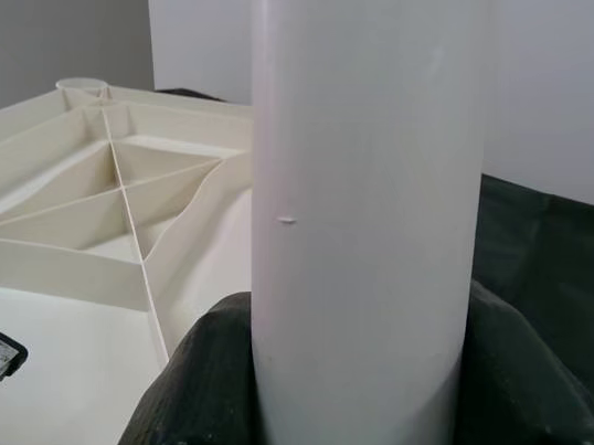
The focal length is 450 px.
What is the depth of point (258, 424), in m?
0.07
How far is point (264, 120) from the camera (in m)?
0.06
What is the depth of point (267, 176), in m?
0.06
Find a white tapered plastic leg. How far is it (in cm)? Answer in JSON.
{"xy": [367, 85], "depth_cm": 5.6}
